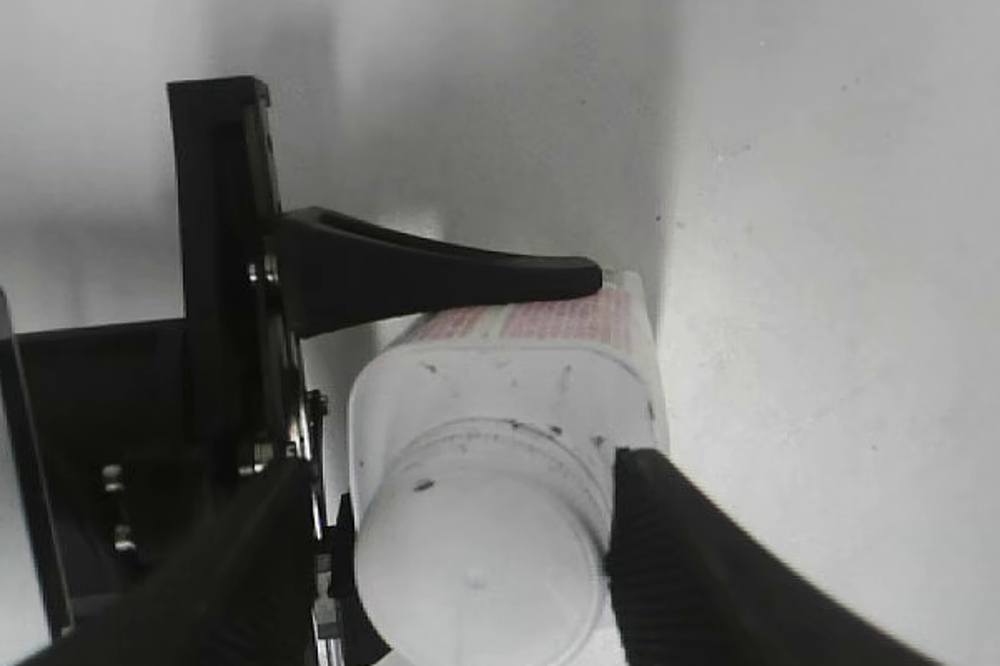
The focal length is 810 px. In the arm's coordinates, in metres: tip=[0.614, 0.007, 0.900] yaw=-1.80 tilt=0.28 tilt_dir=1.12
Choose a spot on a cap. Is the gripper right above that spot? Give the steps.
Cap: pixel (475, 578)
Where the gripper would land: (463, 512)
Gap right in the image ≈ 0.003 m
Gap up in the image ≈ -0.008 m
Image right, in the arm's axes = (cos(yaw), sin(yaw)) = (cos(-1.80), sin(-1.80)) = (-0.227, -0.974)
Image up, in the arm's axes = (-sin(yaw), cos(yaw)) = (0.974, -0.227)
Move = gap right × image right + gap up × image up = 0.003 × (-0.227, -0.974) + (-0.008) × (0.974, -0.227) = (-0.008, -0.001) m
New position = tip + move = (0.614, 0.007) + (-0.008, -0.001) = (0.606, 0.006) m
Length of the move = √((-0.008)² + (-0.001)²) = 0.008 m
Lined up (within 0.02 m)? 0.008 < 0.02, so yes
